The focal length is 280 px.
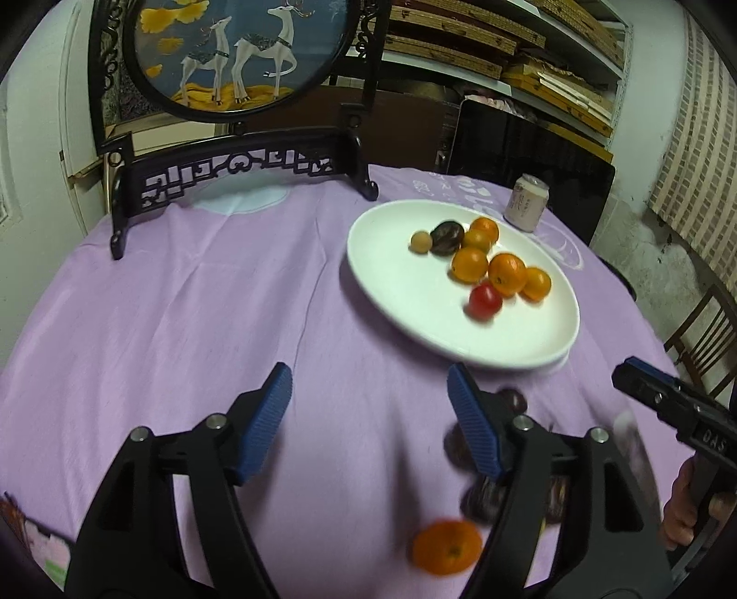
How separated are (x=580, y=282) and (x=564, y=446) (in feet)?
1.245

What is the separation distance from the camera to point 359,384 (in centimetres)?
19.0

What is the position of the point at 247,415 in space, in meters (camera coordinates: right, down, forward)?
(-0.039, 0.040, 0.079)

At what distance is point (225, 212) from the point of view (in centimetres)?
34.0

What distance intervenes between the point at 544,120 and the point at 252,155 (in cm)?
138.0

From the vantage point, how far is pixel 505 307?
268 millimetres

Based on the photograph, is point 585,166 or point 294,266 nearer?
point 294,266

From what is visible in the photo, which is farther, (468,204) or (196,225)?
(468,204)

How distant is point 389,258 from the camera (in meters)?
0.294

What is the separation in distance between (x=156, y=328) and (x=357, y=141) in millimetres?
368

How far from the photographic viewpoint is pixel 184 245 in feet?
0.873

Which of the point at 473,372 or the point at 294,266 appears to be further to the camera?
the point at 294,266

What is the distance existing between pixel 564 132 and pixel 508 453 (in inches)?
57.52

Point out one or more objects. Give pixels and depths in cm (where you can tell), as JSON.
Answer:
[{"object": "cloth", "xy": [184, 300], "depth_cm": 21.2}, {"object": "orange", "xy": [446, 546]}]

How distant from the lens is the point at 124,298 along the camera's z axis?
8.02 inches

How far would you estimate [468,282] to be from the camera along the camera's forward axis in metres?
0.281

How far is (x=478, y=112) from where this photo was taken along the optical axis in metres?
0.840

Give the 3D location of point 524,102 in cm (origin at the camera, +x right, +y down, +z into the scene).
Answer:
(69.1, -84.2, 90.4)
